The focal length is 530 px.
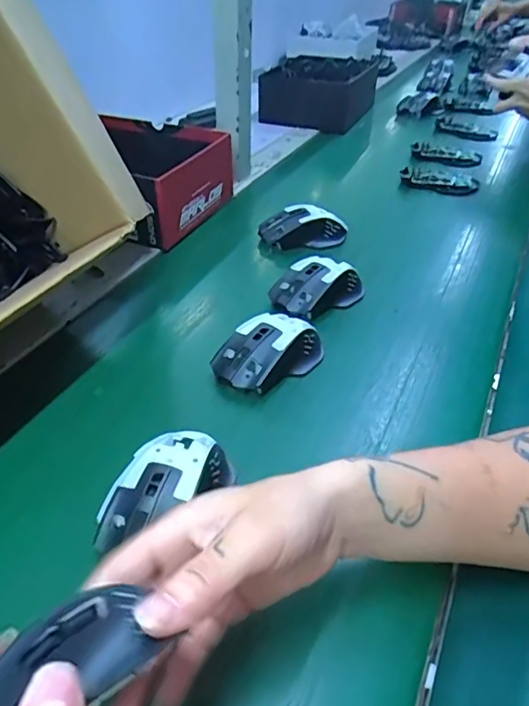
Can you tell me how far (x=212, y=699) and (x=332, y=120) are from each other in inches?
38.10

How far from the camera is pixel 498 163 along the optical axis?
0.941 m

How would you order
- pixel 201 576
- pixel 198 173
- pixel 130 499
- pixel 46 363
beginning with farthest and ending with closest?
pixel 198 173 → pixel 46 363 → pixel 130 499 → pixel 201 576

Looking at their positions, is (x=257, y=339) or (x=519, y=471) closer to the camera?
(x=519, y=471)

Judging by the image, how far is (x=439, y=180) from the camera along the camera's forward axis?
809 millimetres

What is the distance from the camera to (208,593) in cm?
20.8

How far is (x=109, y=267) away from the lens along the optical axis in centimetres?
61.8

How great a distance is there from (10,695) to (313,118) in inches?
40.45

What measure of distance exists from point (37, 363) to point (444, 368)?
1.375 ft

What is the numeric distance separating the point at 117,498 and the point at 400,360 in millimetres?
285

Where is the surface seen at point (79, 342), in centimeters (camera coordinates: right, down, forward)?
(-20.0, -1.1, 57.4)

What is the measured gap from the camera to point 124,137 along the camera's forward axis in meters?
0.753

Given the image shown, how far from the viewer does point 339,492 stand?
0.885 ft

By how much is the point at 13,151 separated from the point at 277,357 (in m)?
0.292

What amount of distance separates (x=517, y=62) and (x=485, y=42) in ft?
3.166

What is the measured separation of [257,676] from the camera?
299mm

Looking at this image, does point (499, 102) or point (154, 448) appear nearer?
point (154, 448)

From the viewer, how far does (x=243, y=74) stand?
0.710 meters

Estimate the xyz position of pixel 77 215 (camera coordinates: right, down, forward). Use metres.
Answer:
(-0.166, -0.122, 0.471)

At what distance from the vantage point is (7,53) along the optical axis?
40.9cm

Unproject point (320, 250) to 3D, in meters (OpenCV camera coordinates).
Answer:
(0.069, -0.127, 0.658)

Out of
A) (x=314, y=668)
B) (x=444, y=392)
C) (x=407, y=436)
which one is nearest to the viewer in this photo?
(x=314, y=668)

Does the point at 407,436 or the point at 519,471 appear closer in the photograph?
the point at 519,471
